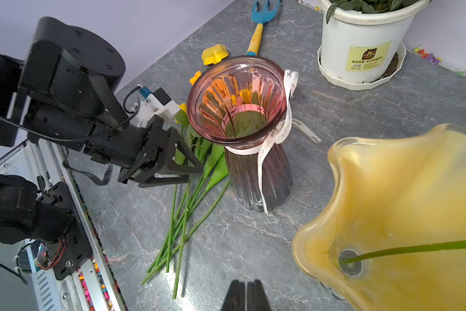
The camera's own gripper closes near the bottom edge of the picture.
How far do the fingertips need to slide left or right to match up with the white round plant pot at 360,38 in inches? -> Right by 7.3 inches.
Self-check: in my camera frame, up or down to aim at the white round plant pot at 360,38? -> Up.
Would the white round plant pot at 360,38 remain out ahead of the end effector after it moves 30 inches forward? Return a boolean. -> False
